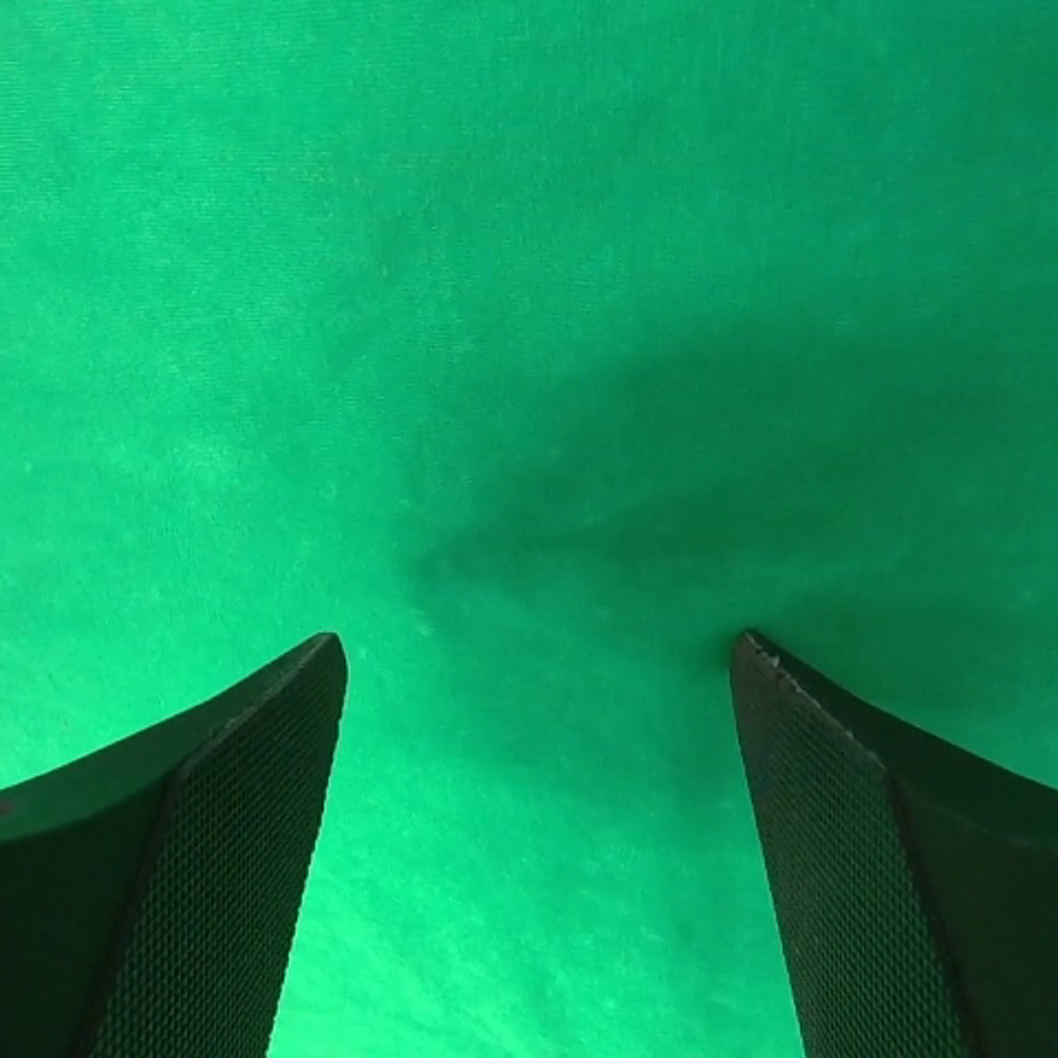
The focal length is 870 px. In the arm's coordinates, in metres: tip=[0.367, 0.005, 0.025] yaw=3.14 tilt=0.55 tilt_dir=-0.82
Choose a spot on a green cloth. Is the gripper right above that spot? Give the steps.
Green cloth: pixel (527, 347)
Where the gripper would land: (565, 612)
Gap right in the picture ≈ -0.007 m
Gap up in the picture ≈ 0.049 m
Picture right, in the arm's axes = (cos(yaw), sin(yaw)) = (cos(3.14), sin(3.14)) = (-1.000, 0.002)
Picture up, in the arm's axes = (-sin(yaw), cos(yaw)) = (-0.002, -1.000)
Move = gap right * picture right + gap up * picture up = -0.007 * (-1.000, 0.002) + 0.049 * (-0.002, -1.000) = (0.007, -0.049) m
New position = tip + move = (0.367, 0.005) + (0.007, -0.049) = (0.374, -0.044) m
Length of the move = sqrt(0.007^2 + (-0.049)^2) = 0.049 m
Lined up (within 0.02 m)? 0.049 >= 0.02, so no
